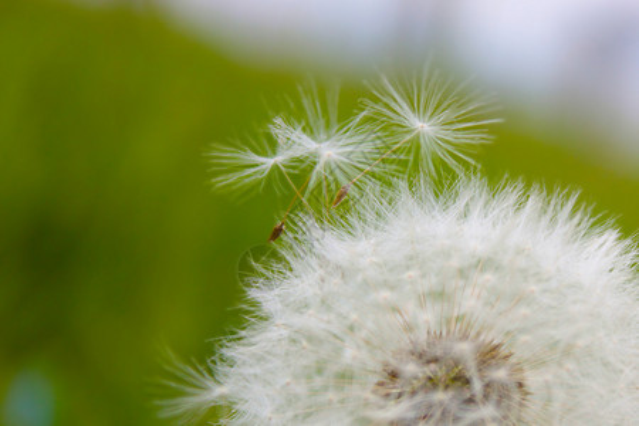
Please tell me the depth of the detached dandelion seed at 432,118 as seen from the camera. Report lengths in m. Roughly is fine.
0.09 metres.

